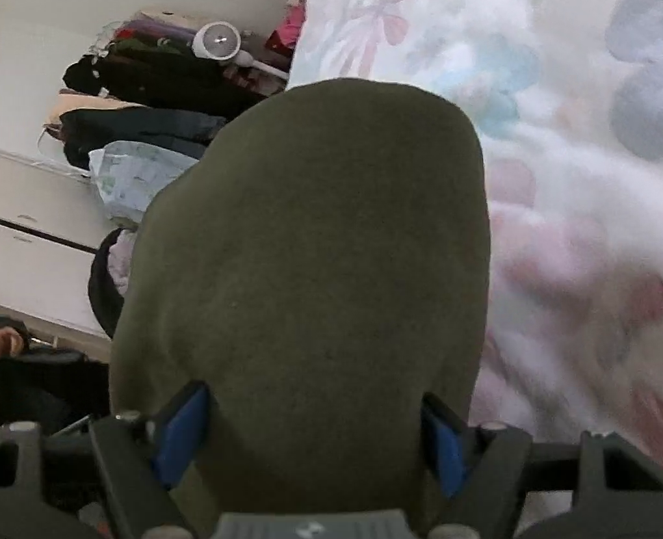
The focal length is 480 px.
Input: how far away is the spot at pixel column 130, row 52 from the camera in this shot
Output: ~7.4 ft.
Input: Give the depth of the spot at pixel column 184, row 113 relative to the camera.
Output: ~7.2 ft.
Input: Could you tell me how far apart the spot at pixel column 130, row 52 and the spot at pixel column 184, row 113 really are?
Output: ~1.8 ft.
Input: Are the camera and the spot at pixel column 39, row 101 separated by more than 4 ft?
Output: Yes.
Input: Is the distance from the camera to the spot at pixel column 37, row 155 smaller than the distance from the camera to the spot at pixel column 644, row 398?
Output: No.
